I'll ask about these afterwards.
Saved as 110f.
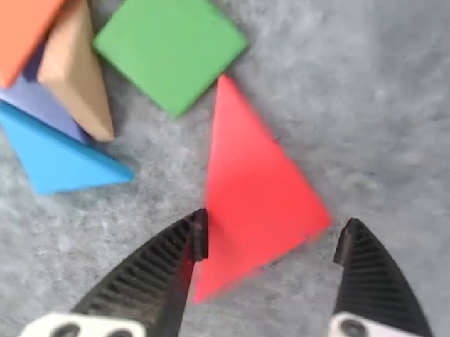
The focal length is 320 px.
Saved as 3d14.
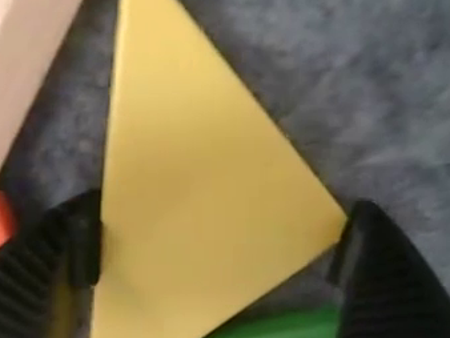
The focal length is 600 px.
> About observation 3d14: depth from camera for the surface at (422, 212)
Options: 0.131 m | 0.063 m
0.131 m
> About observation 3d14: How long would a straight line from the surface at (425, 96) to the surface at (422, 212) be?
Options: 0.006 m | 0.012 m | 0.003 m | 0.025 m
0.025 m
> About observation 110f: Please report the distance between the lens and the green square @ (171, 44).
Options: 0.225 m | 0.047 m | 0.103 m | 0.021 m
0.103 m
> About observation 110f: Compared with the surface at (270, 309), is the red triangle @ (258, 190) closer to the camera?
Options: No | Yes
Yes
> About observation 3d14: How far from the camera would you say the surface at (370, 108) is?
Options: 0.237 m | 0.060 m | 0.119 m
0.119 m
